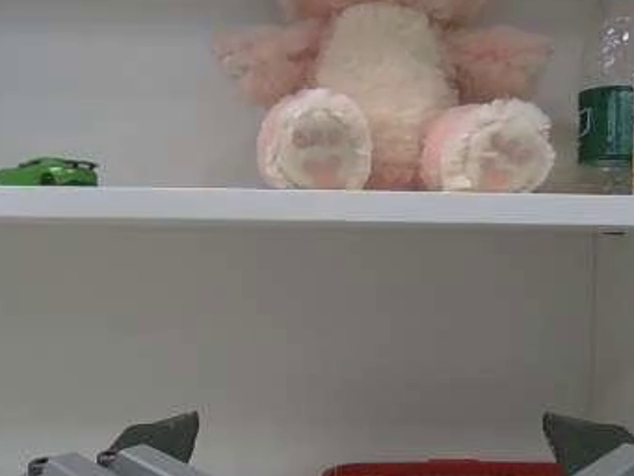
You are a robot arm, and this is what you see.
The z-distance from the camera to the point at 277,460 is 660 mm.
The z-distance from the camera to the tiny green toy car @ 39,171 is 486 mm.
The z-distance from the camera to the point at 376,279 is 663 mm.
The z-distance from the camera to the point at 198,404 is 660 mm.
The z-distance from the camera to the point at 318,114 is 436 mm.
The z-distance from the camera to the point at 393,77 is 519 mm.
